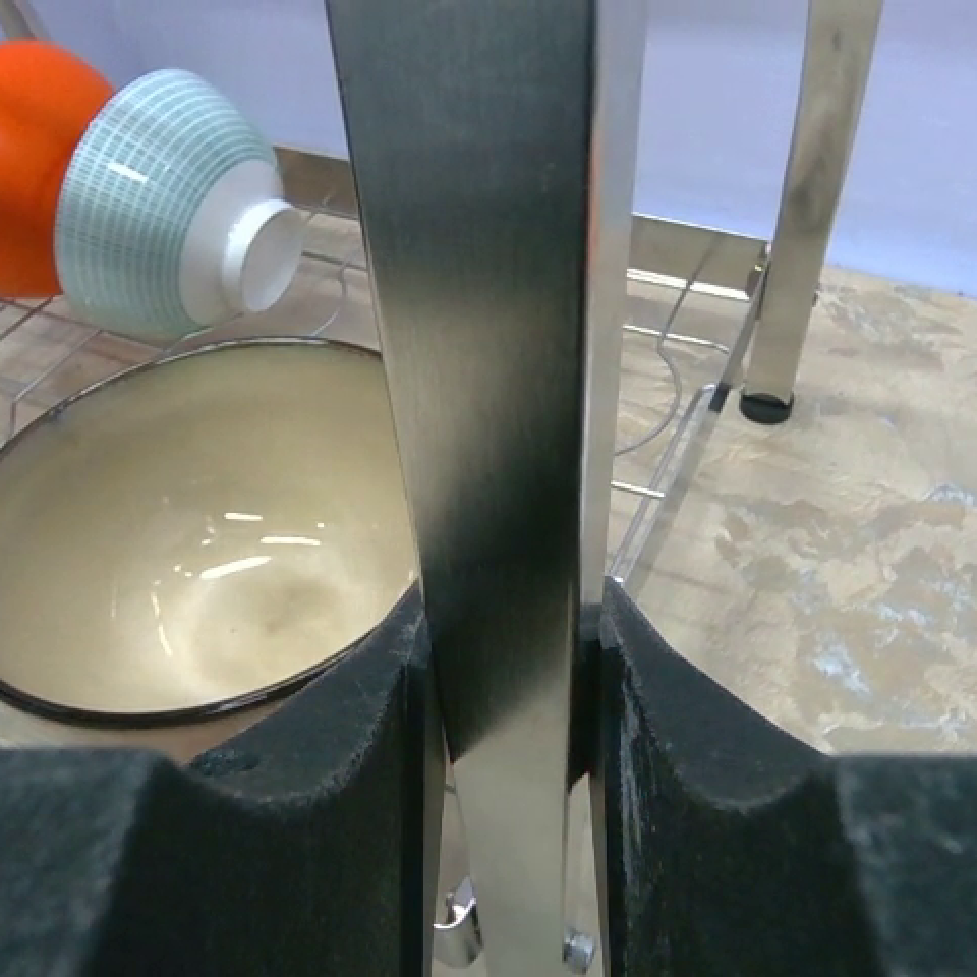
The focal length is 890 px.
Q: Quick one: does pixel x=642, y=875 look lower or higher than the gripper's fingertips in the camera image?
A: lower
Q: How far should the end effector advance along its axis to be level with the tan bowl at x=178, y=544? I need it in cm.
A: 6.6 cm
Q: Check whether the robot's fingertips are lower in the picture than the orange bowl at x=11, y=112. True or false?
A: true
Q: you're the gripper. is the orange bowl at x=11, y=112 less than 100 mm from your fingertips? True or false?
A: false
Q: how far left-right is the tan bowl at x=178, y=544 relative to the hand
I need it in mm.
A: left by 98 mm
